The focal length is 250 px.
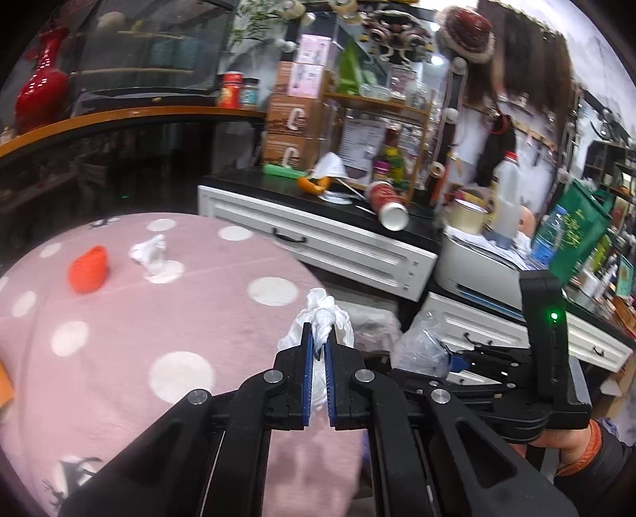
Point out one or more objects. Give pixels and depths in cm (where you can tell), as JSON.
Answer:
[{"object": "crumpled white tissue wad", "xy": [323, 314]}, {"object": "white drawer cabinet", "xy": [337, 242], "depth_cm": 63.9}, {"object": "orange scrap", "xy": [88, 270]}, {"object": "tipped paper cup", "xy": [387, 205], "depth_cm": 52.4}]

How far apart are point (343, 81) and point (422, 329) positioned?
0.756 metres

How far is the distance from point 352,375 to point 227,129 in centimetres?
136.5

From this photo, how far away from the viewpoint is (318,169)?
0.720 meters

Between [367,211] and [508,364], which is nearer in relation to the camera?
[508,364]

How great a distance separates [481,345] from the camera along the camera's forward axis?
0.202 m

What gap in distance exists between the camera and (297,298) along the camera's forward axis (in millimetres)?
348

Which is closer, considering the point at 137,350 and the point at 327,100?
the point at 137,350

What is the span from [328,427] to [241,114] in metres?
1.005

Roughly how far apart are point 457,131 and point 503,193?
1.095ft

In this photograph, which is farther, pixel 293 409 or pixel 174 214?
pixel 174 214

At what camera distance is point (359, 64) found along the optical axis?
1.972 ft

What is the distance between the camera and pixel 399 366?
0.185 metres

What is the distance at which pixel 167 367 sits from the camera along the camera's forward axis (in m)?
0.206

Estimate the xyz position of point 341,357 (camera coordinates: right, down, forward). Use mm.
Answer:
(9, 35, 91)

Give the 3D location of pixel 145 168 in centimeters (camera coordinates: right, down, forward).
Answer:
(-97.9, -56.2, 104.2)

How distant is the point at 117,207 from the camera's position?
3.133 feet

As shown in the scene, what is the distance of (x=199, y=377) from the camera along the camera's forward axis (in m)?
0.208
